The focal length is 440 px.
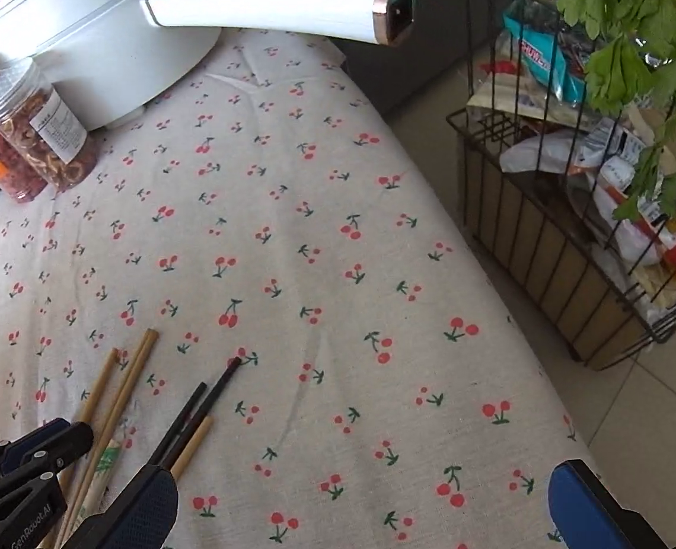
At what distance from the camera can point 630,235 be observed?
28.6cm

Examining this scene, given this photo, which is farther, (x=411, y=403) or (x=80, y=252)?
(x=80, y=252)

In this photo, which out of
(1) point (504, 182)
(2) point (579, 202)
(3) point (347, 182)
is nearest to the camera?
(3) point (347, 182)

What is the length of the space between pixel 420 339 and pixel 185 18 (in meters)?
0.291

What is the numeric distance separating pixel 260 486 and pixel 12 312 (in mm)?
260

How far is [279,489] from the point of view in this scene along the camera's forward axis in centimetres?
19.3

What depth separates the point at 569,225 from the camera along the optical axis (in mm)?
361

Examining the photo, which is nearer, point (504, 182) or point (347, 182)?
point (347, 182)

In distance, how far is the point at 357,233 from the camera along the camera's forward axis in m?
0.261

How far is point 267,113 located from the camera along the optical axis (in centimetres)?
33.7

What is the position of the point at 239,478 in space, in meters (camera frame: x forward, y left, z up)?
(0.200, 0.050, -0.100)

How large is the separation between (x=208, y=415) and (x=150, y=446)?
0.041 m

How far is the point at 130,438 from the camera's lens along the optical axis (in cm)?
22.2

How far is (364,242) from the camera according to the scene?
25.7 cm

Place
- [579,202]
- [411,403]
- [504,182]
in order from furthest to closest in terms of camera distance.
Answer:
[504,182] → [579,202] → [411,403]

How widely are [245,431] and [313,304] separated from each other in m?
0.077

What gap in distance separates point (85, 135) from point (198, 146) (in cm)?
11.8

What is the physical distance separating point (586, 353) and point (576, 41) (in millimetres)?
340

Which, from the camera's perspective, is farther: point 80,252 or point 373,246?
point 80,252

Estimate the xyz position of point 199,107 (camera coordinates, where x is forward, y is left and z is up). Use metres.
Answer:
(0.361, 0.123, 0.151)

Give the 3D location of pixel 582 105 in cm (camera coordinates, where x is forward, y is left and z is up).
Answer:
(25.5, -16.2, 12.2)

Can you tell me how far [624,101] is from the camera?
0.465 ft

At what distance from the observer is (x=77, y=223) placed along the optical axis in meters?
0.320
